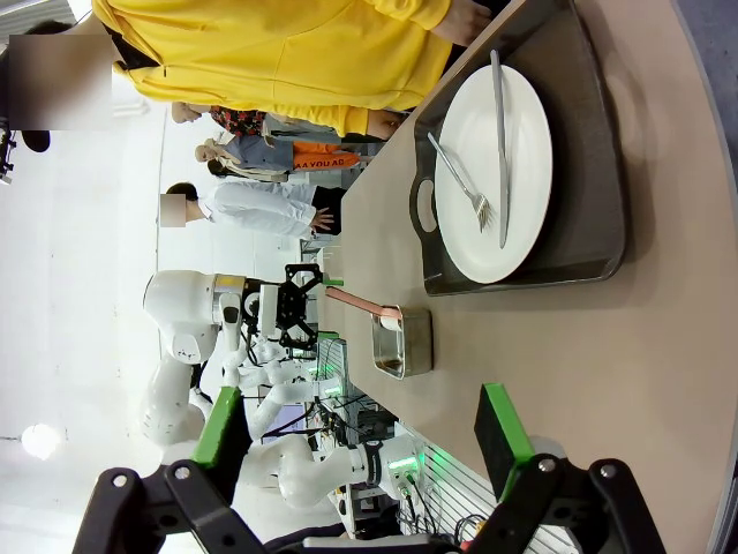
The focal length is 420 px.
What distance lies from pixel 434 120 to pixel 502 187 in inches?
8.56

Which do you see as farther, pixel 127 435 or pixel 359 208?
pixel 127 435

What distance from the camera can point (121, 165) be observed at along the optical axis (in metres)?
3.863

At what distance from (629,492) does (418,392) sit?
0.698 m

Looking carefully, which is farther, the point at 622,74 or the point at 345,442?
the point at 345,442

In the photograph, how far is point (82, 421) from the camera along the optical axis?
11.872 ft

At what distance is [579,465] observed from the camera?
13.94 inches

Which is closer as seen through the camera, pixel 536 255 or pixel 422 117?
pixel 536 255

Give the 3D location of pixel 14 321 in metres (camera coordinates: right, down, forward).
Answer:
(-3.916, 0.406, 3.396)

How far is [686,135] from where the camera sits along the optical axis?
0.234m

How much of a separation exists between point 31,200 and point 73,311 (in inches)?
54.29

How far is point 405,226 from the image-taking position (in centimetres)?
81.2

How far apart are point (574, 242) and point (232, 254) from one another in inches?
165.48

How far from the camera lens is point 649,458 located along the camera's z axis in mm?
272

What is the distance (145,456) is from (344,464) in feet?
12.758

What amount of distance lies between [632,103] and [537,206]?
14.3 centimetres

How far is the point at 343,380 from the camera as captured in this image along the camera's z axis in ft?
7.393

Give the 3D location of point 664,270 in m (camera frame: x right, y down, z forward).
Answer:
(0.229, -0.011, 0.269)

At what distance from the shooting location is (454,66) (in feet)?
1.814

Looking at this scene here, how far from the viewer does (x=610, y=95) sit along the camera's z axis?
0.304 meters

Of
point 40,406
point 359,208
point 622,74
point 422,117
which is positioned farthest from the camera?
point 40,406

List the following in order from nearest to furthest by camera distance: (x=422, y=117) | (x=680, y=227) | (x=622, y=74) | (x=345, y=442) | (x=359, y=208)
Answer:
(x=680, y=227), (x=622, y=74), (x=422, y=117), (x=359, y=208), (x=345, y=442)

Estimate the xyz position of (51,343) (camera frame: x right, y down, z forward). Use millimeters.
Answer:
(-3432, 633, 3551)
